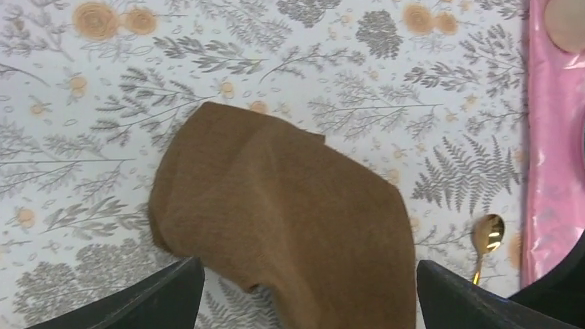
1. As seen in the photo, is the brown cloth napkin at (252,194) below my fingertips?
No
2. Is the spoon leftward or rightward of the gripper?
Right
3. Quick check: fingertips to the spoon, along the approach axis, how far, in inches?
7.6 inches
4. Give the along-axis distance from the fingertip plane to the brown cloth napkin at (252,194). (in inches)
4.5 inches
